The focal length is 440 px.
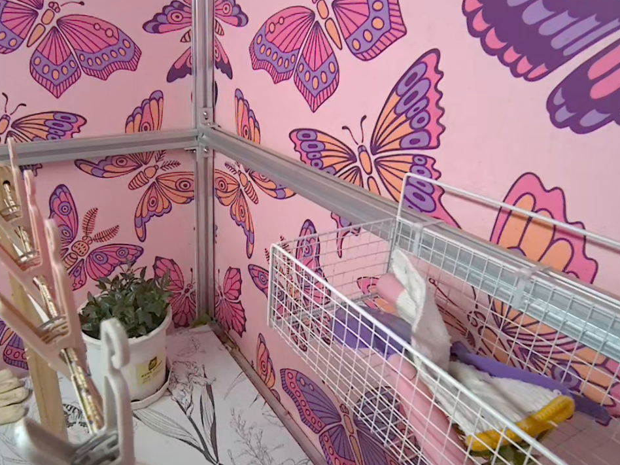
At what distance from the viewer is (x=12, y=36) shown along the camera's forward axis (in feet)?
2.088

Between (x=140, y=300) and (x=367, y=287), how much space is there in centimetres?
36.8

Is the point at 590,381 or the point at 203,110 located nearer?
the point at 590,381

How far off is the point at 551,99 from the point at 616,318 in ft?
0.522

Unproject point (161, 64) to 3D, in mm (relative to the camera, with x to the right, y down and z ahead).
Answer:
(-275, -285, 789)

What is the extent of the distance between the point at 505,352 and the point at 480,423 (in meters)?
0.190

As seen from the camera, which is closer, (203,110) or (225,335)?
(203,110)

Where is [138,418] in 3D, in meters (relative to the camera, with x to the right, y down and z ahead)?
(-0.294, 0.297, 0.694)

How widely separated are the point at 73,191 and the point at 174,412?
0.419 m

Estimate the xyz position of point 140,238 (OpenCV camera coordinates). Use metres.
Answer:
(-0.355, 0.011, 0.868)

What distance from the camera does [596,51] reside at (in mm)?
364

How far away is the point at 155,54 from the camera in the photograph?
0.777 meters

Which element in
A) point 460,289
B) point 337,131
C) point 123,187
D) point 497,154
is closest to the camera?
point 497,154

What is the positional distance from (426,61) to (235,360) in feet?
2.057

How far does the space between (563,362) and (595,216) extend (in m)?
0.114

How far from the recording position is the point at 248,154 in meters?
0.715

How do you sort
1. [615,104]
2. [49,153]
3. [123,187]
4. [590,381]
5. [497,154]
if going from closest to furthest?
[615,104]
[590,381]
[497,154]
[49,153]
[123,187]

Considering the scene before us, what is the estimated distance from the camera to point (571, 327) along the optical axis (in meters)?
0.359

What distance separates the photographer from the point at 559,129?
1.274ft

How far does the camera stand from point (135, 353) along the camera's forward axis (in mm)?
668

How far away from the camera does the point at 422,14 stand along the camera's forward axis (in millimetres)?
470

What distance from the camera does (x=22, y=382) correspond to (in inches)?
28.12

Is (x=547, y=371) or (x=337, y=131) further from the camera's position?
(x=337, y=131)
